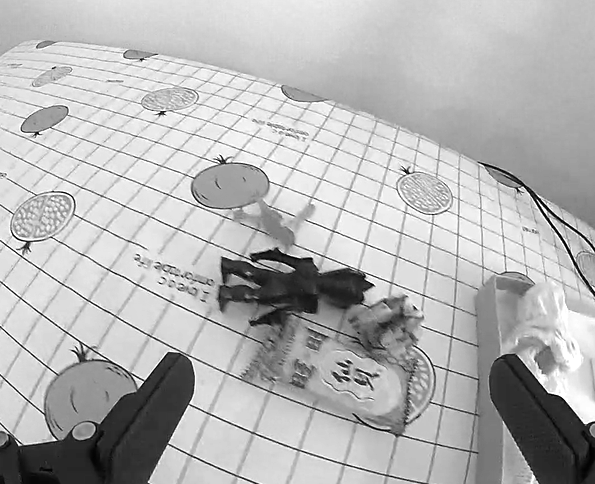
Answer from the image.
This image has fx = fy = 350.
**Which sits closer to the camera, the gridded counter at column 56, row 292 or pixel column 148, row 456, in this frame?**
pixel column 148, row 456

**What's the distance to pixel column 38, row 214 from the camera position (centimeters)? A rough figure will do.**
about 26 centimetres

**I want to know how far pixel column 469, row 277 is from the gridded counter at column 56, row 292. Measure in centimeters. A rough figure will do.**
about 34 centimetres

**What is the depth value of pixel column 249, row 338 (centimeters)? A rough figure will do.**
about 22 centimetres

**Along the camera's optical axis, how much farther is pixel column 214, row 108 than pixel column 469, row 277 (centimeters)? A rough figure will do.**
about 10 centimetres

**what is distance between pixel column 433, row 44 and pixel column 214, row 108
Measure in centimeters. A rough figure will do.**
about 30 centimetres

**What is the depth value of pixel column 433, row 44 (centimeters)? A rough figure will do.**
about 40 centimetres

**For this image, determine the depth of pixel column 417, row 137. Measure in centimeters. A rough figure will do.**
about 41 centimetres

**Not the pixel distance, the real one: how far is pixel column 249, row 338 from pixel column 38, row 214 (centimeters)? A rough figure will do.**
about 23 centimetres

